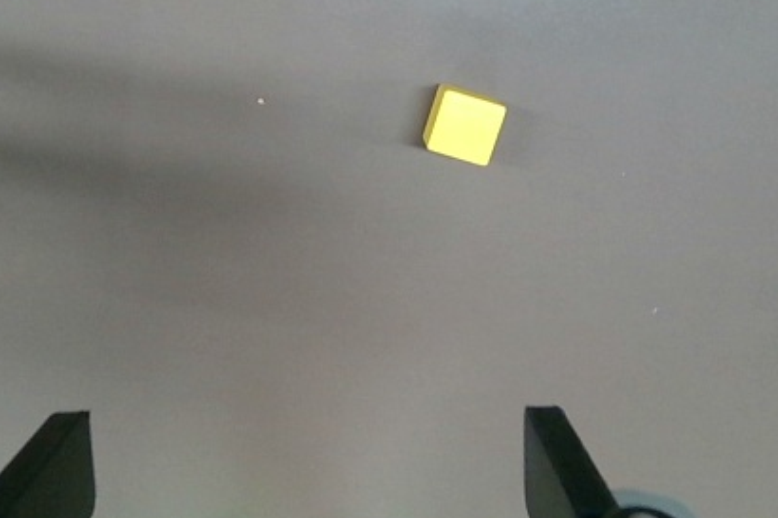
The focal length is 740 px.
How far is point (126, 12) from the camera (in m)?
0.602
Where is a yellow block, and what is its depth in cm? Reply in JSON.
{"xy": [463, 118], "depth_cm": 56.5}
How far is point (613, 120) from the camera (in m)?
0.613
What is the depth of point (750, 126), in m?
0.610
